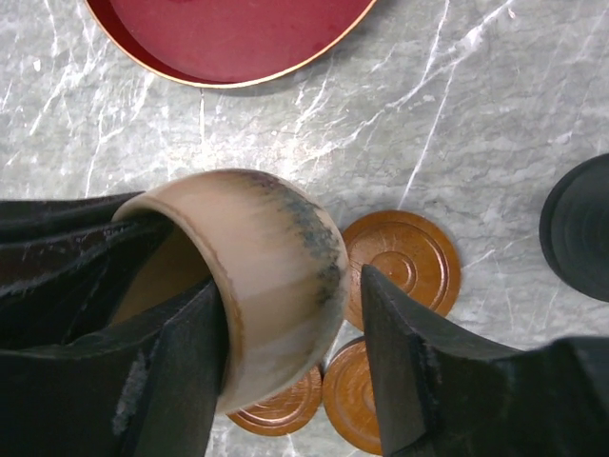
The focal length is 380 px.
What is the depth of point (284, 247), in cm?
13.2
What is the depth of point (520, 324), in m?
0.306
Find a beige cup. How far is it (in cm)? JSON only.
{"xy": [271, 248], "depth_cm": 12.9}
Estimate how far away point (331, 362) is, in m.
0.336
